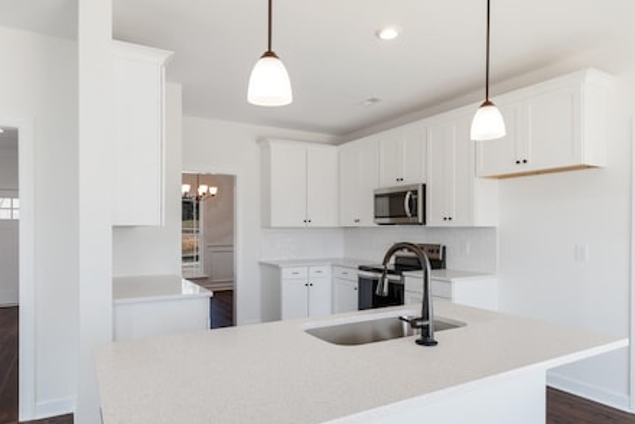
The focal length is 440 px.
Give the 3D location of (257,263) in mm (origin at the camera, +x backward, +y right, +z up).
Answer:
(-5182, -724, -616)

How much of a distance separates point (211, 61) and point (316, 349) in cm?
256

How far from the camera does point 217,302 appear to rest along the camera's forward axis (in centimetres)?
725

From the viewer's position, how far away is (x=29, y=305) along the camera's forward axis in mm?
2737

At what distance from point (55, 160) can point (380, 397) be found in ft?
8.91

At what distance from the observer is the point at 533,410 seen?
180 cm

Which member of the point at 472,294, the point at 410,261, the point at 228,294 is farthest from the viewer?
the point at 228,294

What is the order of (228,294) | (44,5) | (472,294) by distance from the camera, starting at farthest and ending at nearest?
(228,294) → (472,294) → (44,5)

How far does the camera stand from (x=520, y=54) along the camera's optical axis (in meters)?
3.26

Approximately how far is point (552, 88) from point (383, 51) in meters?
1.22

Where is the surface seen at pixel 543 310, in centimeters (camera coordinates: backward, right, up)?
(-354, 179, -79)

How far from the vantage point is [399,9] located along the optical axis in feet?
8.51

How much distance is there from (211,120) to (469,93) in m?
2.75

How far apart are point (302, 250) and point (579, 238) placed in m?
3.07

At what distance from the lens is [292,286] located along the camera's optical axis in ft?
15.8

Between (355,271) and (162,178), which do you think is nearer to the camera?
(162,178)

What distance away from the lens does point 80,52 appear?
2.33 metres

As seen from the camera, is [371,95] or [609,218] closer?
[609,218]

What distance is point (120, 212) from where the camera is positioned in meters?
2.57

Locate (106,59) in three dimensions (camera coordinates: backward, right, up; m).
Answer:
(-2.37, -1.15, 0.82)

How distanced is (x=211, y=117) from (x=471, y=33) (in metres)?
2.97

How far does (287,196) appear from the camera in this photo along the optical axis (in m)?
5.13
